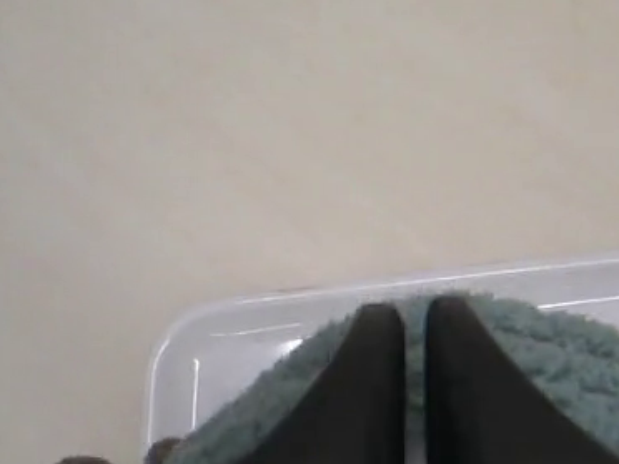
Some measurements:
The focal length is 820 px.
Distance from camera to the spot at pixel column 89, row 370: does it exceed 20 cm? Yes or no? yes
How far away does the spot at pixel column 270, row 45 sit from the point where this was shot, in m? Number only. 0.43
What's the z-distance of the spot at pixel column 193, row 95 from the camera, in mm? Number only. 430
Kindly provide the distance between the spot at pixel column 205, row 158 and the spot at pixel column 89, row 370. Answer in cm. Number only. 11
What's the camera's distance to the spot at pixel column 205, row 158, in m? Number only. 0.41
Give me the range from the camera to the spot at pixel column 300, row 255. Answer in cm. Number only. 38
